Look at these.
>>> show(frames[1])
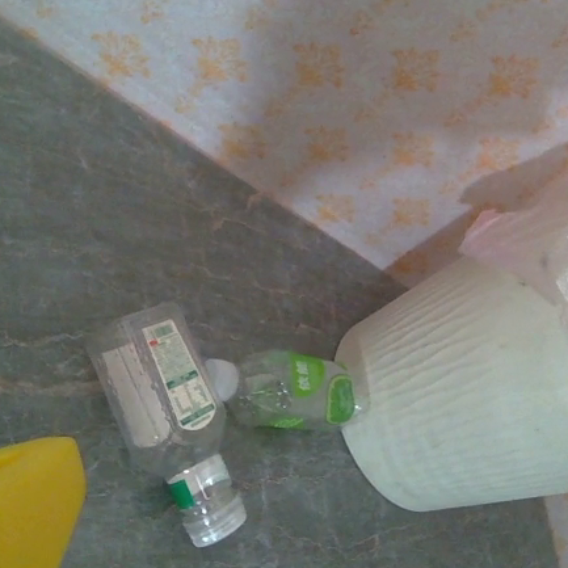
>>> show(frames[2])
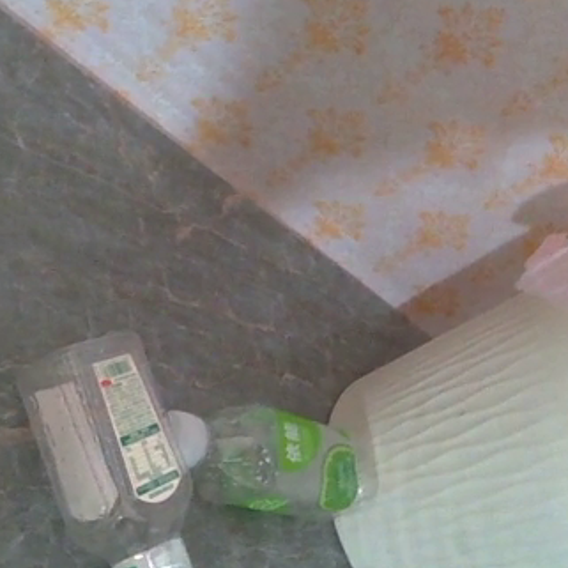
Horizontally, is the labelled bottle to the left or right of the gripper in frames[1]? left
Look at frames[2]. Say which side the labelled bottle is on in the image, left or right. left
